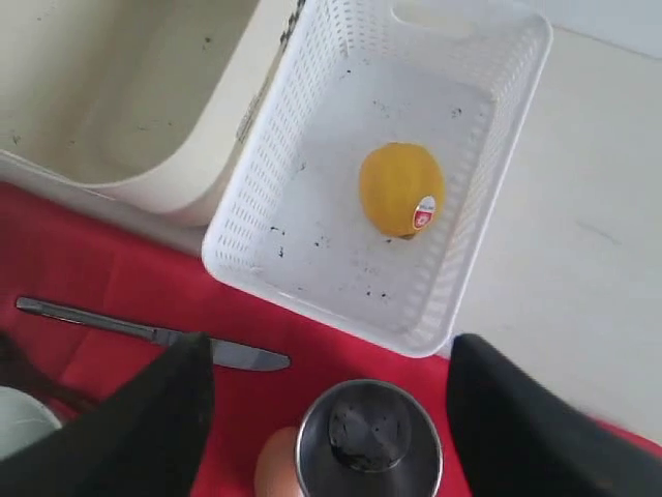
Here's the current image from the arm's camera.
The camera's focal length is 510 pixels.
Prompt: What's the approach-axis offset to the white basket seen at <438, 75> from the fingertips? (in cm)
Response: 30.4 centimetres or so.

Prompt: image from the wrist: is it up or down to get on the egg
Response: Shift down, then it points at the egg.

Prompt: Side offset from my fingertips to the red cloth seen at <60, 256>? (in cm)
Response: Probably 19.8 centimetres left.

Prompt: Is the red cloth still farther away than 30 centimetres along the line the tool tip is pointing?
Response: No

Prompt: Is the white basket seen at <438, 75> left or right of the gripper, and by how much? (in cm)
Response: For the white basket seen at <438, 75>: 8.7 centimetres right.

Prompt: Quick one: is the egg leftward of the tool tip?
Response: Yes

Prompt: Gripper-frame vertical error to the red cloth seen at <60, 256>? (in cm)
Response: The up/down offset of the red cloth seen at <60, 256> from the tool axis, in the gripper's frame, is 8.3 centimetres down.

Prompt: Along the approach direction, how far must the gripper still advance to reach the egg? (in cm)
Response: Around 13.8 centimetres forward.

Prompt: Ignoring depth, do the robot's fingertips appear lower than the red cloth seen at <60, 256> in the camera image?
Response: Yes.

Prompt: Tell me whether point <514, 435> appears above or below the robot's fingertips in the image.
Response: Point <514, 435> appears below the robot's fingertips in the image.

